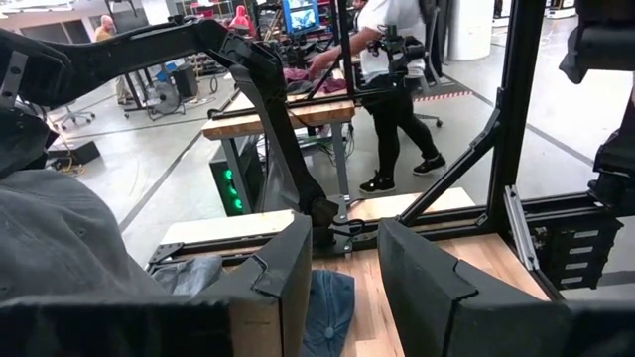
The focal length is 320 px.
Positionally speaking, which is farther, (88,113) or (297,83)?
(88,113)

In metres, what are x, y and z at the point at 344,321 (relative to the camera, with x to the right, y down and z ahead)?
(0.040, 0.223, 0.507)

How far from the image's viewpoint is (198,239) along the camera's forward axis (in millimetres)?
775

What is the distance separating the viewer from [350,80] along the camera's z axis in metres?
1.641

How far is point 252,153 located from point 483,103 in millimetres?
2926

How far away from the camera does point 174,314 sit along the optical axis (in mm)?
35

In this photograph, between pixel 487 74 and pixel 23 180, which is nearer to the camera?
pixel 23 180

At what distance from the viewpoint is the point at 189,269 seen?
62.5 cm

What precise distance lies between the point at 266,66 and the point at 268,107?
0.205 ft

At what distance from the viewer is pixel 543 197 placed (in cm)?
72.0

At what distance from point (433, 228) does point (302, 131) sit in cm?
241.8

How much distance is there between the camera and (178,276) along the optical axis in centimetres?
62.0

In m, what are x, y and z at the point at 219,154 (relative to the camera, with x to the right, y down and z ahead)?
(-0.676, -0.183, 2.176)

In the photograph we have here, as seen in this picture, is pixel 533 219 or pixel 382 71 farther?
pixel 382 71

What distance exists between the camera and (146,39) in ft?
1.246

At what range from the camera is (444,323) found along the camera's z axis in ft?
0.203

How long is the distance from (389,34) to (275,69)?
49.99 inches
